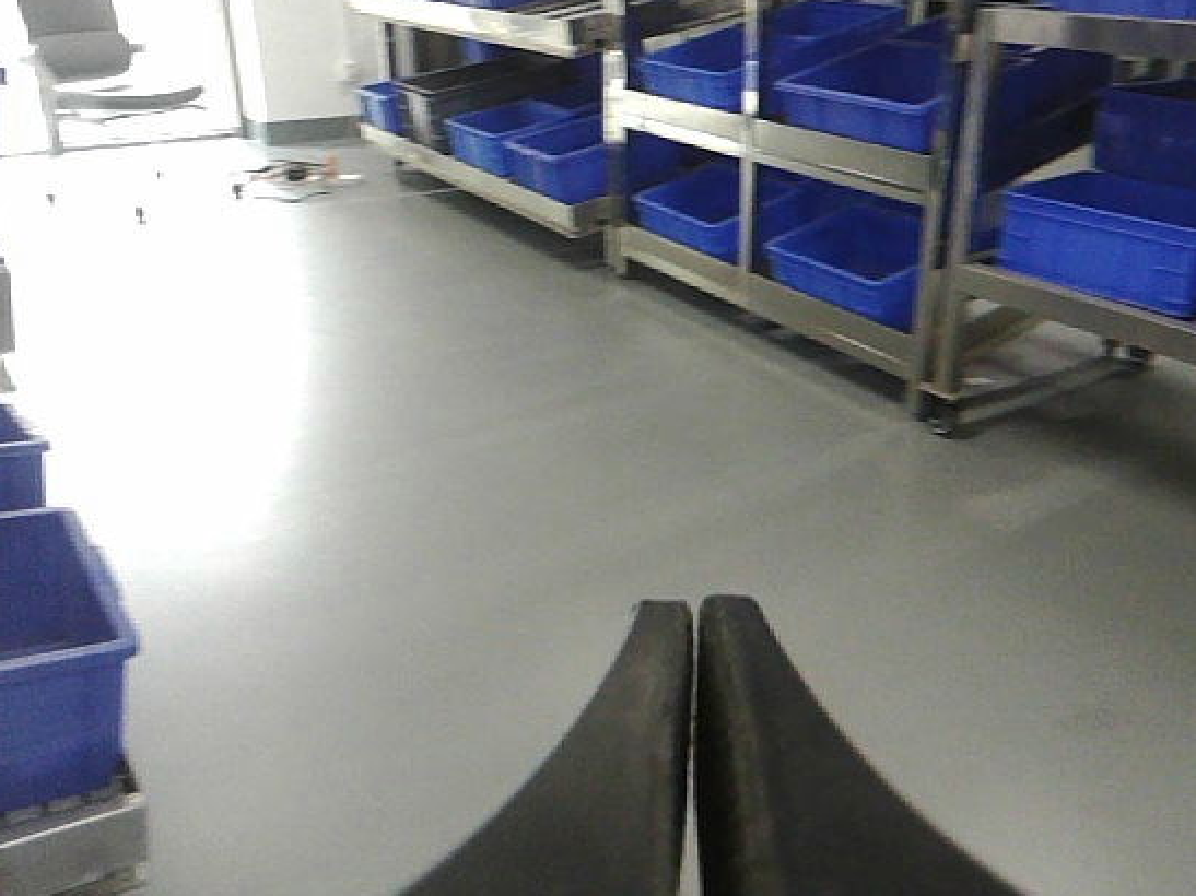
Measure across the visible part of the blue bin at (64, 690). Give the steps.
Real size ≈ 34.1 cm
Endpoints: (64, 512), (64, 796)
Size in pixels = 796 - 512 = 284 px
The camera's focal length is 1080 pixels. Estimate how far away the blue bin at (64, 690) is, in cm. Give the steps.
Depth = focal length · real size / size in pixels = 1080 · 34.1 / 284 = 129.7 cm
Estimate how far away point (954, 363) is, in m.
2.365
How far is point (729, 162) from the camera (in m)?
3.246
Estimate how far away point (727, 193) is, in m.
3.232
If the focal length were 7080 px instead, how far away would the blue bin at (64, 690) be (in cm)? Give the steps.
Depth = focal length · real size / size in pixels = 7080 · 34.1 / 284 = 850.1 cm
